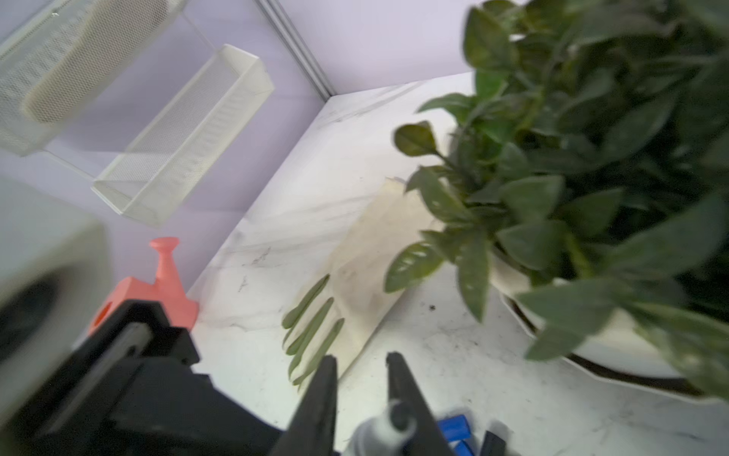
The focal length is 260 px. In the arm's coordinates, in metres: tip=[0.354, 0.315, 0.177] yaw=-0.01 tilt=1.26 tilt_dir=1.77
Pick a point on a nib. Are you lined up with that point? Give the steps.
Nib: at (388, 428)
Going straight down, the gripper lands at: (464, 416)
Offset right in the image ≈ 0.020 m, ignoring height (the point only appears left of the landing spot because of the viewpoint)
Offset up in the image ≈ -0.019 m
Image right, in the arm's axes = (cos(yaw), sin(yaw)) = (cos(-0.01), sin(-0.01)) = (1.000, -0.010)
Image up, in the arm's axes = (-sin(yaw), cos(yaw)) = (0.010, 1.000)
Move = offset right × image right + offset up × image up = 0.020 × (1.000, -0.010) + (-0.019) × (0.010, 1.000) = (0.020, -0.019) m
Goal = tip + move = (0.354, 0.315) + (0.020, -0.019) = (0.374, 0.296) m
Distance to move = √(0.020² + (-0.019)²) = 0.028 m
Lined up (within 0.02 m)? 0.028 ≥ 0.02, so no
